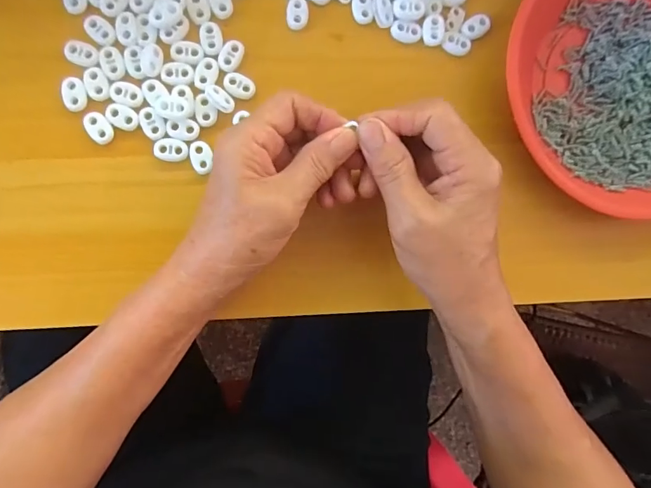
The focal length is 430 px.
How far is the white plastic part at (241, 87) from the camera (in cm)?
29.9
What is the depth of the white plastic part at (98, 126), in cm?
29.0
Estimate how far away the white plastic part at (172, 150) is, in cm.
29.3
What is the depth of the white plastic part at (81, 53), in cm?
28.8
